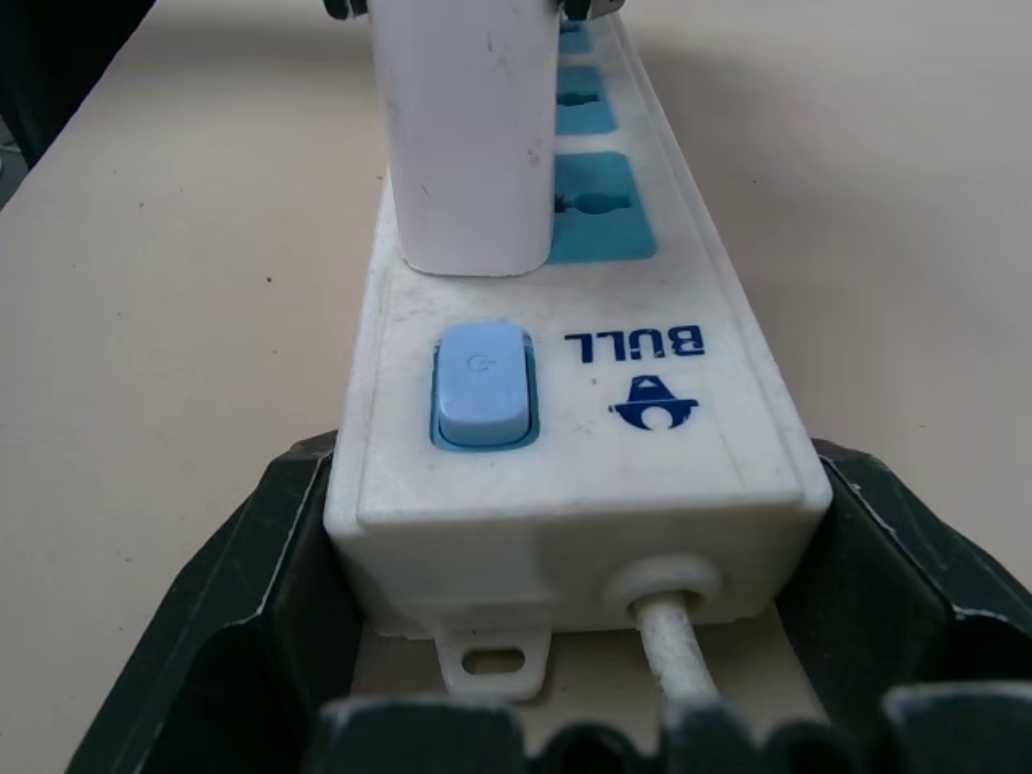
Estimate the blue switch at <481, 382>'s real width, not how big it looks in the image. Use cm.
It measures about 1.1 centimeters.
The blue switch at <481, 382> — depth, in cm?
It's about 7.5 centimeters away.
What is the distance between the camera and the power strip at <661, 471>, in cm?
7.0 centimeters or so.
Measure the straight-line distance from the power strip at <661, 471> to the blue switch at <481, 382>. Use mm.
My estimate is 23 millimeters.
